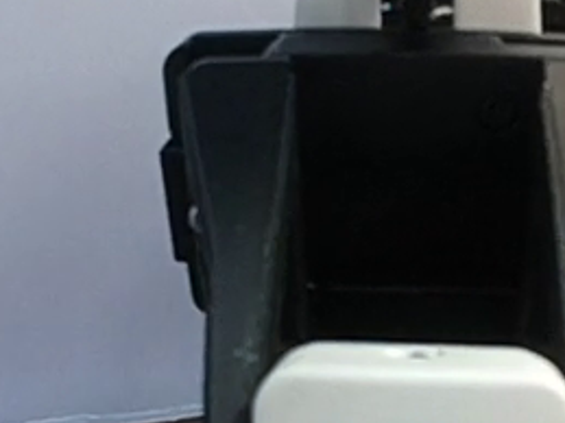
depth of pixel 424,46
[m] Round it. Around 0.13 m.
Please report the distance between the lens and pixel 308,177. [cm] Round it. Roughly 14 cm.
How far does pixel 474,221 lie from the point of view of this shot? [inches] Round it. About 5 in from the camera.
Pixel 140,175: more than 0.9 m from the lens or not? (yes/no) No
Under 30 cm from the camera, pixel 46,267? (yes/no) No
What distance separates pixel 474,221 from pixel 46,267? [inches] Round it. About 24 in apart.
